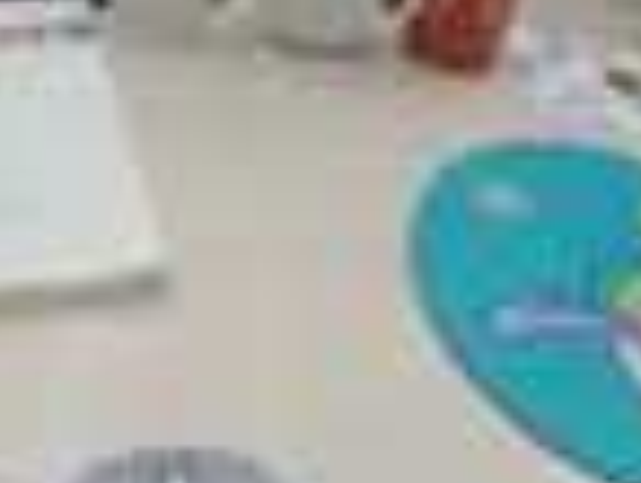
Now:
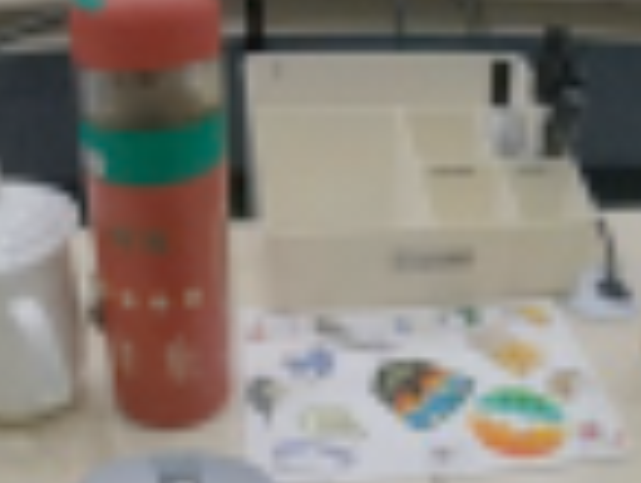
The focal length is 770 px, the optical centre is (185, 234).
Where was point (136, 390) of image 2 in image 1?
[439, 31]
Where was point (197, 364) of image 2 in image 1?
[498, 14]
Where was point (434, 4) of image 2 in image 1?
out of view
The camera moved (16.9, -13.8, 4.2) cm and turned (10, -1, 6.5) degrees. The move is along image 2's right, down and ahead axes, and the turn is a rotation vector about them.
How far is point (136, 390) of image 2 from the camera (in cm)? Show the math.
Match in image 1: (439, 31)
Lens distortion: too large to triangulate
Depth by eye ~ 38.6 cm
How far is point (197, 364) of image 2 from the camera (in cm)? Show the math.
Match in image 1: (498, 14)
Lens distortion: too large to triangulate
Depth by eye ~ 37.5 cm
